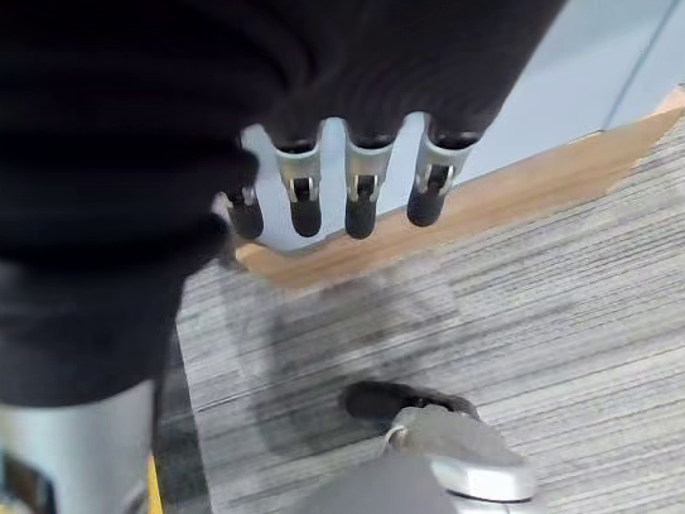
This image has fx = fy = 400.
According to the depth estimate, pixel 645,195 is 58.0 centimeters from the camera.
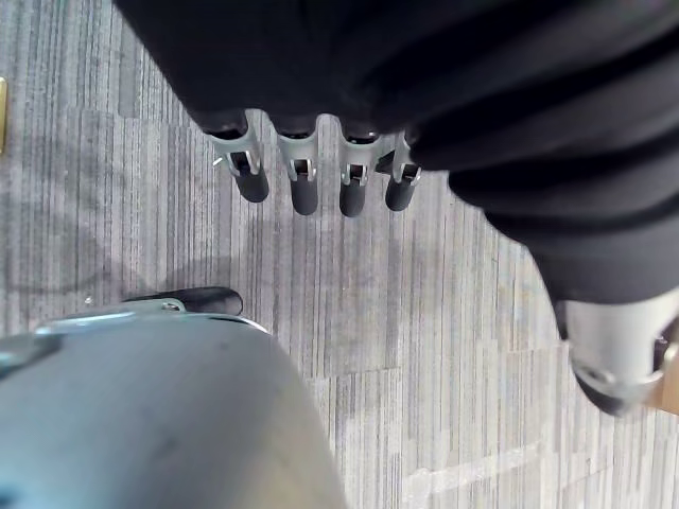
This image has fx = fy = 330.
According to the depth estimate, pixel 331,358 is 68.4 centimeters from the camera.
